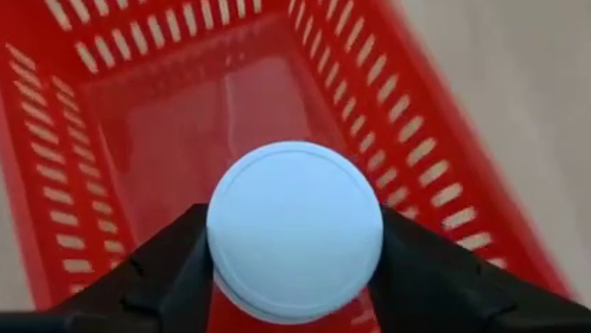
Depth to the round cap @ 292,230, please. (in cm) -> roughly 9.0 centimetres
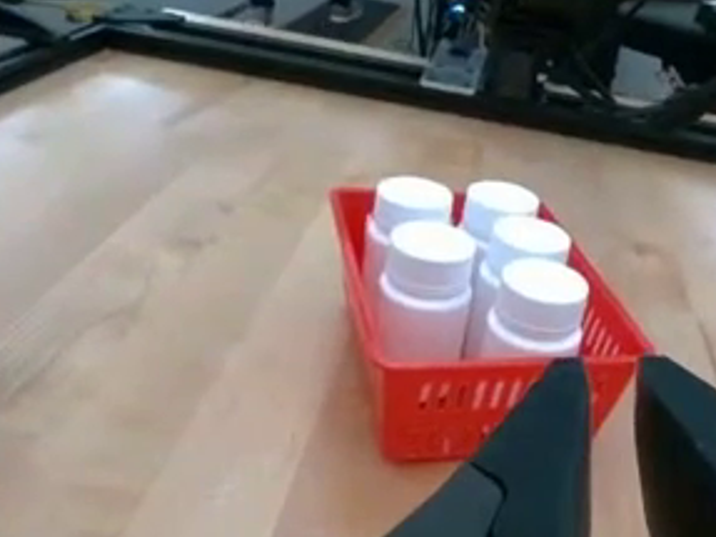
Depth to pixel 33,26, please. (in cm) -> roughly 70.2 centimetres
